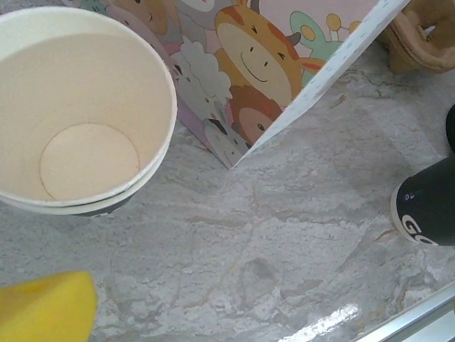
Question: how far should the hand go to the side and up or down to be in front of the gift bag at (247, 27)
a. 0.013 metres to the left and 0.053 metres up
b. 0.013 metres to the left and 0.053 metres down
Answer: a. 0.013 metres to the left and 0.053 metres up

Question: What's the along-axis gap between the gripper tips and the gift bag at (247, 27)?
a. 0.076 metres
b. 0.053 metres
c. 0.110 metres
d. 0.158 metres
Answer: c. 0.110 metres

